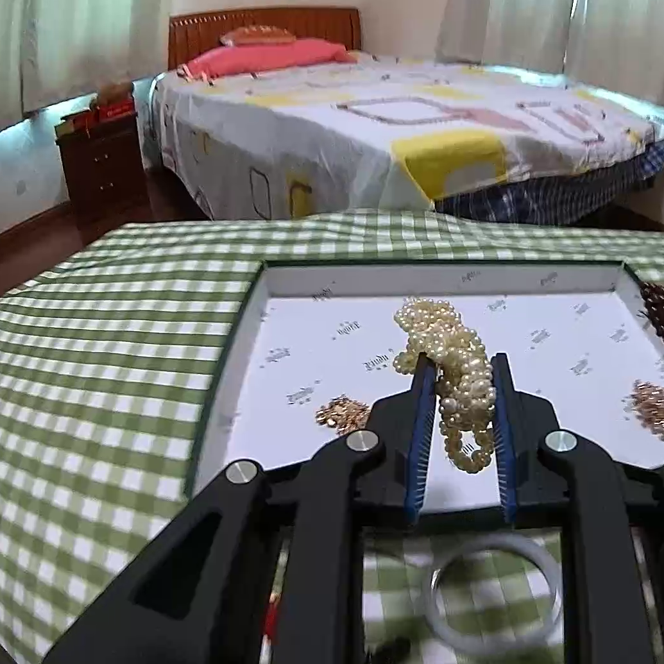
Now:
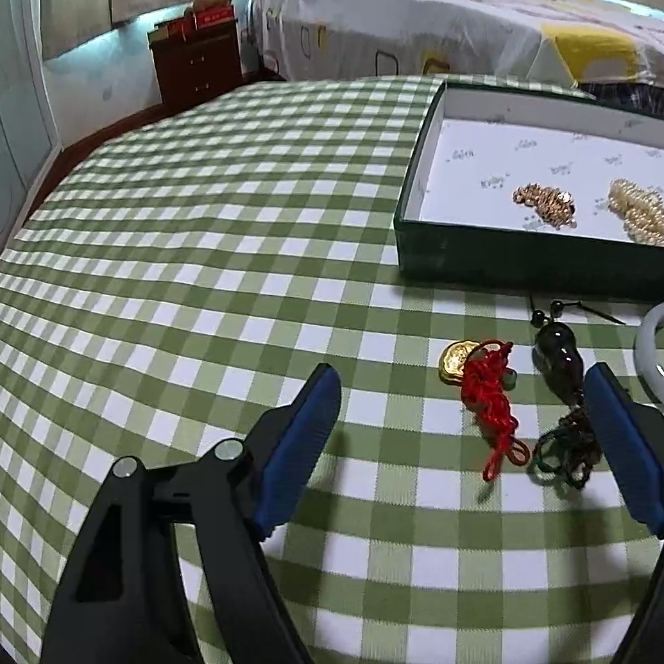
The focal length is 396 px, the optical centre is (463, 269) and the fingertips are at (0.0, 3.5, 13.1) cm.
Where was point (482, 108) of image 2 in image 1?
[307, 284]
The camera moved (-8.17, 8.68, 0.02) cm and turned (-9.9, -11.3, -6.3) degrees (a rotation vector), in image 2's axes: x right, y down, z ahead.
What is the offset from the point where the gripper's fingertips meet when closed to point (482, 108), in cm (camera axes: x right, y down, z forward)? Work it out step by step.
In image 1: (307, 284)
Lens distortion: too large to triangulate
Depth ≈ 32.6 cm
Right of the camera ≈ 1.7 cm
Down from the camera ≈ -14.0 cm
Offset = (right, down, depth) − fingertips = (1.7, -14.0, 32.6) − (0.0, 3.5, 13.1) = (1.7, -17.5, 19.5) cm
Between the fingers? no
